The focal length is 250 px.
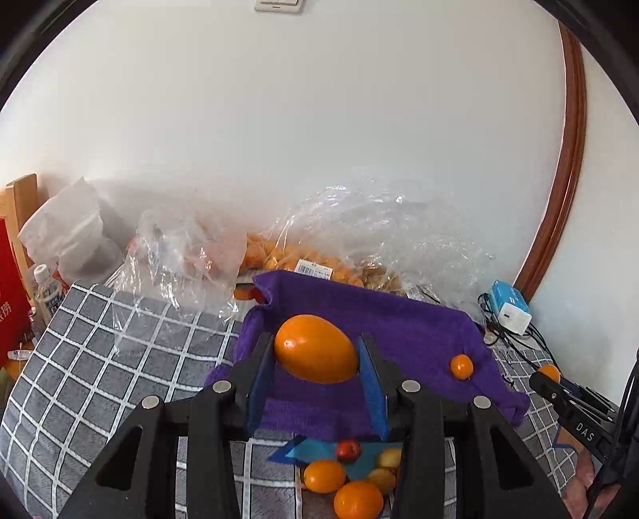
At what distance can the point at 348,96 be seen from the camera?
0.339m

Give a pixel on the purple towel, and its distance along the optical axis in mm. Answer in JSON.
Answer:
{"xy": [399, 319], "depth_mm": 358}

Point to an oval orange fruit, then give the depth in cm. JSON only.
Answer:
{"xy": [316, 348], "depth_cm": 10.2}

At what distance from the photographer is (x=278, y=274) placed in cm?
33.3

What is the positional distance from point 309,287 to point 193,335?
16.8 centimetres

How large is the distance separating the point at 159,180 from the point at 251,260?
26.2 centimetres

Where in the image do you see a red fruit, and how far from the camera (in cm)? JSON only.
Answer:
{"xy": [348, 450], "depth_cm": 16.9}

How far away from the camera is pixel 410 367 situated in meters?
0.282

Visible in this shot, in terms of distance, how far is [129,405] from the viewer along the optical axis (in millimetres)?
155

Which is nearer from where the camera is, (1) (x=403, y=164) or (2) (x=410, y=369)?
(2) (x=410, y=369)

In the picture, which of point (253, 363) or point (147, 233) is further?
point (147, 233)

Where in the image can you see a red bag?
(10, 296)

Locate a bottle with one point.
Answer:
[46, 292]

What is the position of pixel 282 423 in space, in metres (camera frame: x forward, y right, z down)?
(0.182, -0.029, 0.125)

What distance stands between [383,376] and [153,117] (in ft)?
1.773

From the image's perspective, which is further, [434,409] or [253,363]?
[253,363]

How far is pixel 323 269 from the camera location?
38.2 centimetres

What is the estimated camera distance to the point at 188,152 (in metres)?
0.369

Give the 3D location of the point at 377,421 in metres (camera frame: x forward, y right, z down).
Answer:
(0.072, 0.021, 0.049)

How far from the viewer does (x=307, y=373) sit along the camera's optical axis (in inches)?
4.05

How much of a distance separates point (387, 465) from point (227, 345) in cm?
20.2

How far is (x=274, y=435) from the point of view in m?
0.182
